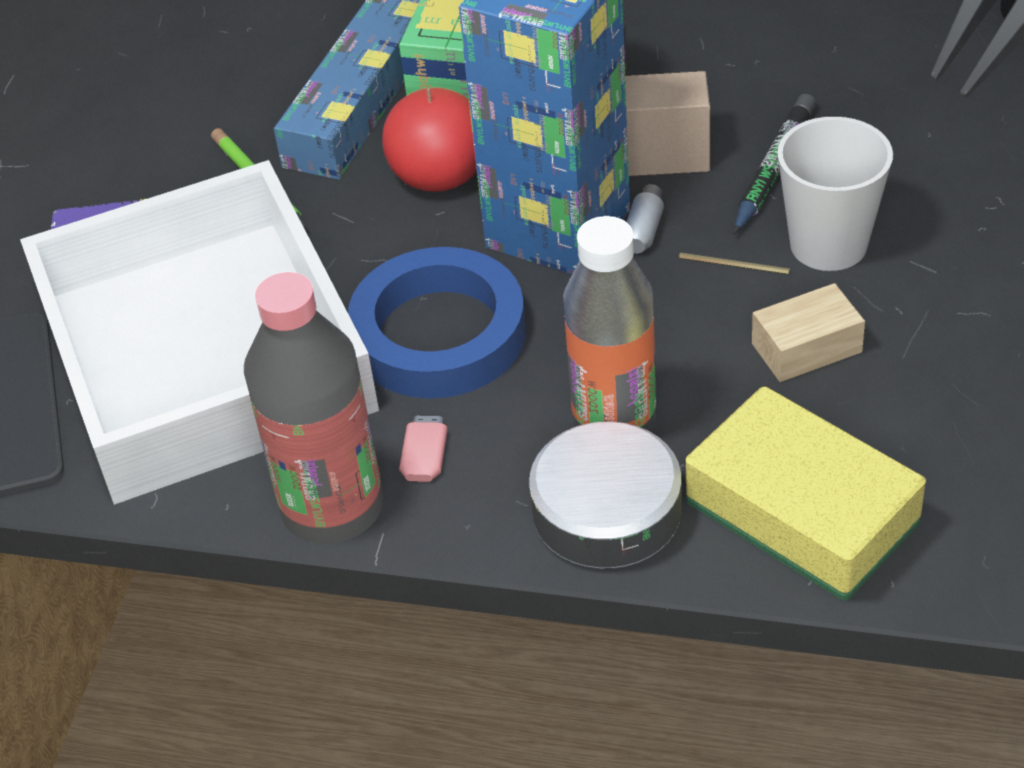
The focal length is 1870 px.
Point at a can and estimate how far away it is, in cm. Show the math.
Location: (606, 494)
Edge pixels: (530, 495), (680, 495)
Apparent size = 680 - 530 = 150 px
Actual size: about 8.3 cm
Depth = focal length * actual size / apparent size = 1870 * 8.3 / 150 = 103.5 cm
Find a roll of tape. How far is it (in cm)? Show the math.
Location: (448, 364)
Edge pixels: (366, 349), (520, 291)
Apparent size = sqrt((520 - 366)^2 + (349 - 291)^2) = 165 px
Actual size: about 10.4 cm
Depth = focal length * actual size / apparent size = 1870 * 10.4 / 165 = 117.9 cm
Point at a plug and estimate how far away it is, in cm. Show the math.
Location: (423, 448)
Edge pixels: (403, 444), (443, 451)
Apparent size = sqrt((443 - 403)^2 + (451 - 444)^2) = 41 px
Actual size: about 2.4 cm
Depth = focal length * actual size / apparent size = 1870 * 2.4 / 41 = 109.5 cm
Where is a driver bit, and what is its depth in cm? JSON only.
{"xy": [734, 263], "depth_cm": 119.4}
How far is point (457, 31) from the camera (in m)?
1.265
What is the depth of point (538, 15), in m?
1.072
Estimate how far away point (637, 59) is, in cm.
135.0
